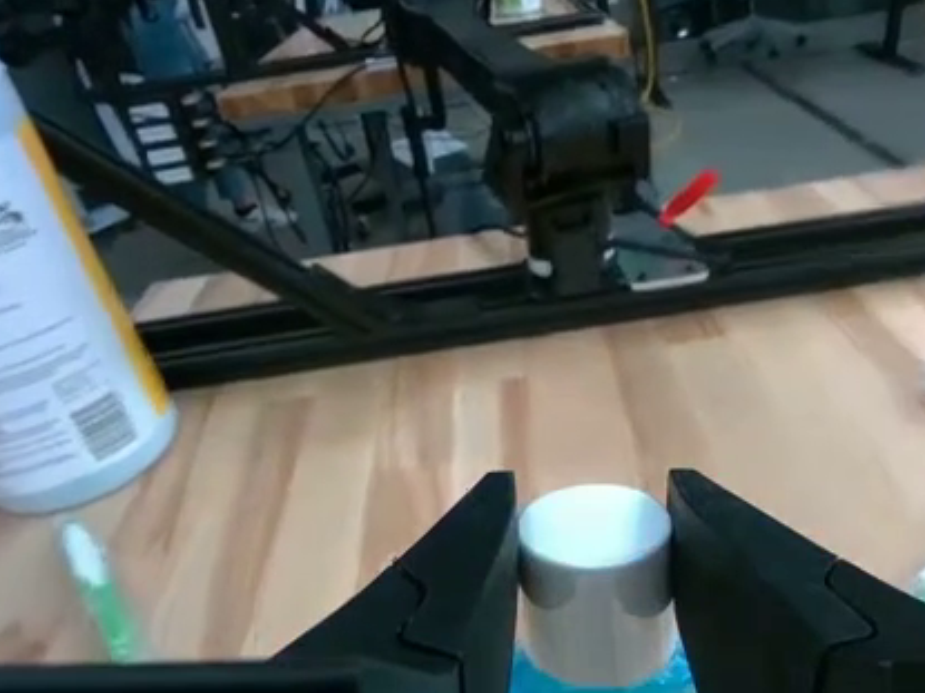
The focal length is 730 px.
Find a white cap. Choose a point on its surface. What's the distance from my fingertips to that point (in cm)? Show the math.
Where the fingertips would meet: pixel (604, 511), depth ≈ 10.9 cm
White cap: pixel (596, 529), depth ≈ 10.4 cm
Ahead = object depth − fingertip depth = 10.4 − 10.9 = -0.5 cm
Right of the fingertips ≈ -0.2 cm
Down from the fingertips ≈ 0.2 cm
Straight-line distance = √(ahead² + right² + down²) = √((-0.5)² + (-0.2)² + 0.2²) = 0.6 cm
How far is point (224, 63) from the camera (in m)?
1.49
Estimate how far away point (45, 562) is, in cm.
35.6
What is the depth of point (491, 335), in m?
0.47
